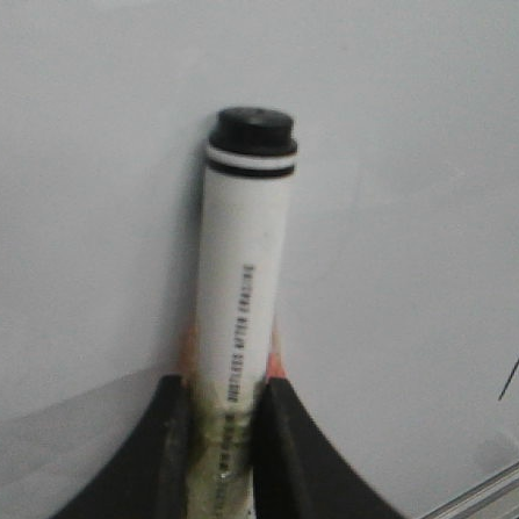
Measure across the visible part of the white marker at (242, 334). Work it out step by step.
Physical size ~ 1.3 cm
Endpoints: (197, 328), (270, 338)
Size in the image = sqrt((270 - 197)**2 + (338 - 328)**2) = 74 px
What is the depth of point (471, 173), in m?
0.140
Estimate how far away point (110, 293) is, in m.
0.106
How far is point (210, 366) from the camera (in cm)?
10.2
